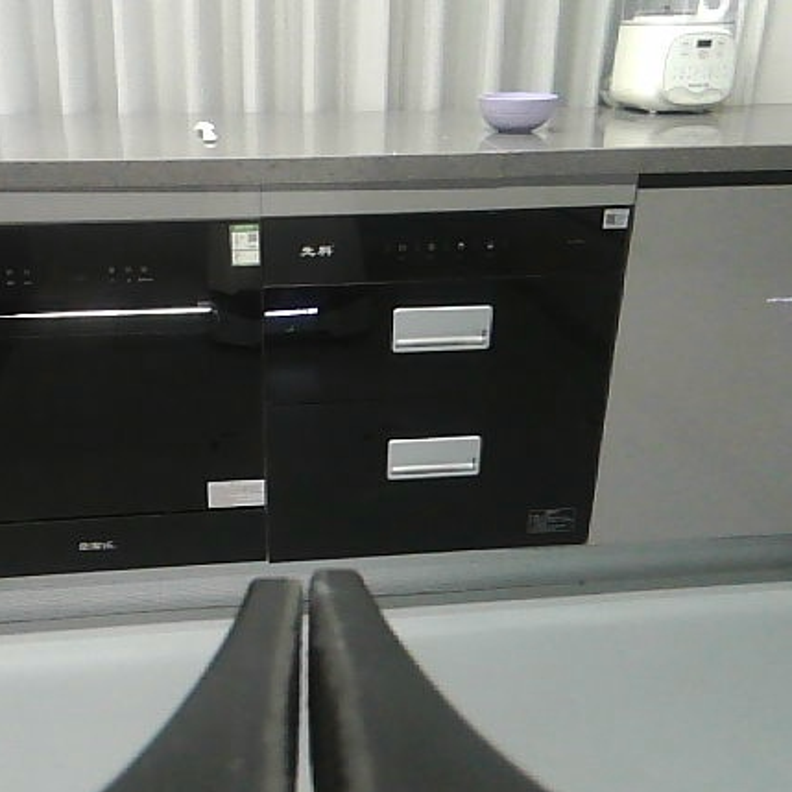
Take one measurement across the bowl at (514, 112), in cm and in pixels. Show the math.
Physical size ≈ 11.8 cm
Edges: (482, 112), (554, 112)
Apparent size = 554 − 482 = 72 px
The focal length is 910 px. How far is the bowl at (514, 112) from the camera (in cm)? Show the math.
Distance from the camera = focal length × physical size ÷ apparent size = 910 × 11.8 ÷ 72 = 149.1 cm
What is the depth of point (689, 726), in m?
1.40
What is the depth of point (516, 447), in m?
1.59
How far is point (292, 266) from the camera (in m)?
1.42
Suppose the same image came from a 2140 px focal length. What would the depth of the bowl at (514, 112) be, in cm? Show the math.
Distance from the camera = focal length × physical size ÷ apparent size = 2140 × 11.8 ÷ 72 = 350.7 cm
